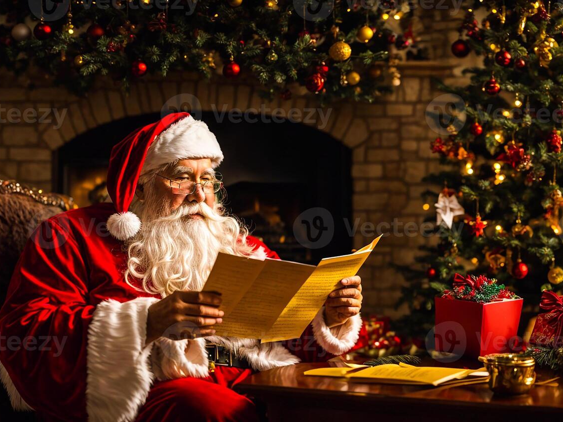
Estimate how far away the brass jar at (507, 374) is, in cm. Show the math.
Opposite edges: (479, 360), (535, 360)
Real span ≈ 12.5 cm
Span in the image = 535 − 479 = 56 px
Focal length ≈ 680 px
Distance = focal length × real span / span in the image = 680 × 12.5 / 56 = 151.8 cm
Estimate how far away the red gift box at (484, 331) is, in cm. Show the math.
Opposite edges: (434, 327), (518, 327)
Real span ≈ 25.3 cm
Span in the image = 518 − 434 = 84 px
Distance = focal length × real span / span in the image = 680 × 25.3 / 84 = 204.8 cm
